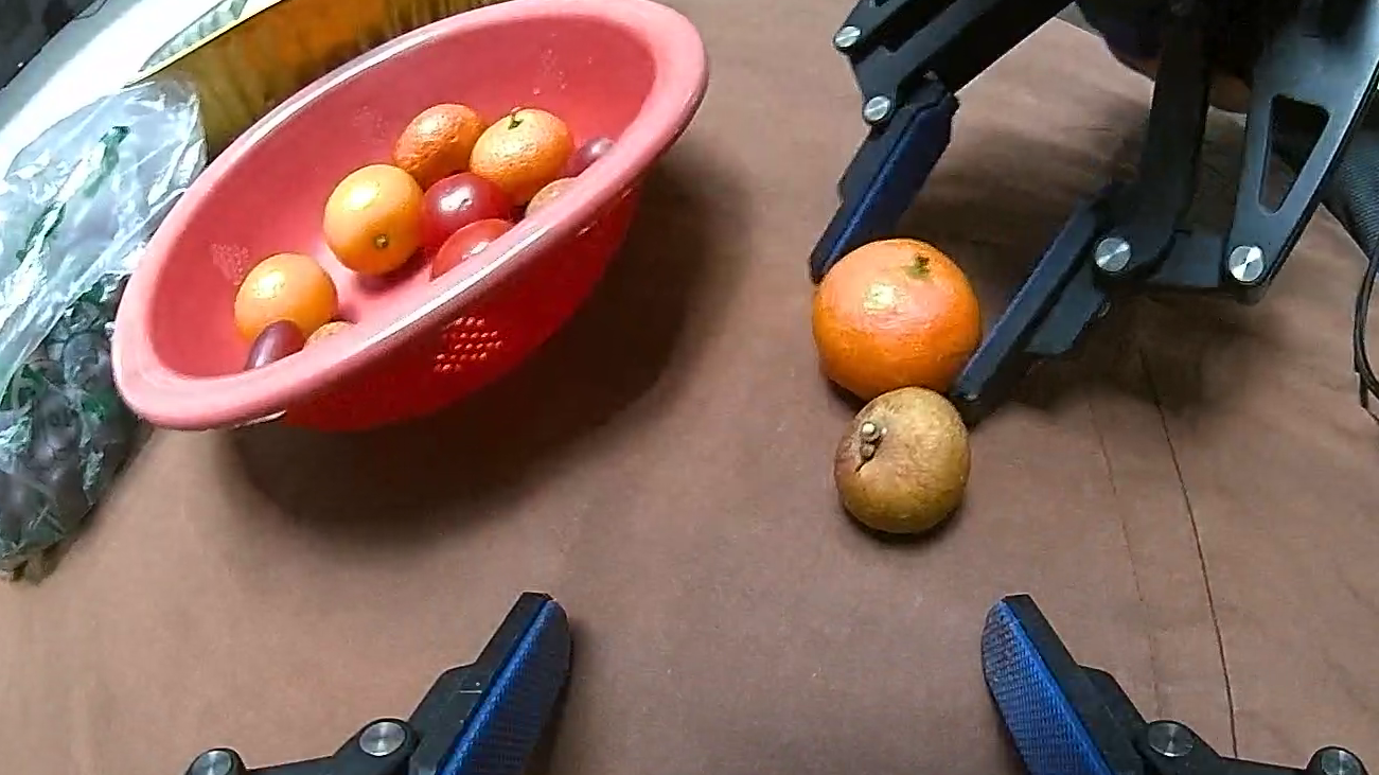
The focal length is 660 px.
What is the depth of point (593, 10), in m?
0.186
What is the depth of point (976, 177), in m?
0.204
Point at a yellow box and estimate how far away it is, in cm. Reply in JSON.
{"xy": [369, 6], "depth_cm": 19.0}
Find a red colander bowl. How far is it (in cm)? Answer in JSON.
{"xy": [604, 38], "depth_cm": 18.5}
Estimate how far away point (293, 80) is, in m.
0.191
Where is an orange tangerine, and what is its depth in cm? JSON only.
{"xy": [897, 317], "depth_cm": 13.2}
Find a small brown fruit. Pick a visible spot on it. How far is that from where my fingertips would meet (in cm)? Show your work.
Where the fingertips would meet: pixel (772, 604), depth ≈ 13.1 cm
Small brown fruit: pixel (902, 460), depth ≈ 11.9 cm
Forward = object depth - fingertip depth = 11.9 - 13.1 = -1.2 cm
Right of the fingertips ≈ 2.4 cm
Down from the fingertips ≈ -3.0 cm
Straight-line distance = sqrt(forward^2 + right^2 + down^2) = sqrt((-1.2)^2 + 2.4^2 + (-3.0)^2) = 4.0 cm
